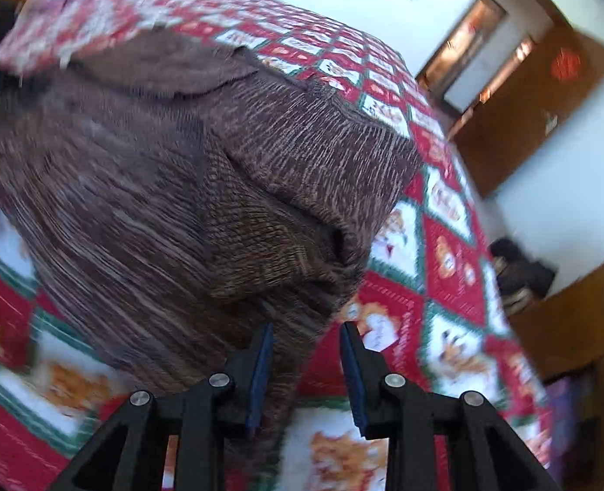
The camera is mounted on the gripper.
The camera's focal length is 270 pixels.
**Question:** Nearer to camera: the sweater at (149, 178), or the blanket at (454, 265)? Format: JSON
**Answer:** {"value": "sweater"}

**Question:** Find the depth of the dark garment at (519, 269). Give it in mm. Format: JSON
**Answer:** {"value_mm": 988}

**Question:** pixel (166, 95) further than 350 millimetres from cam
Format: JSON
**Answer:** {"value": false}

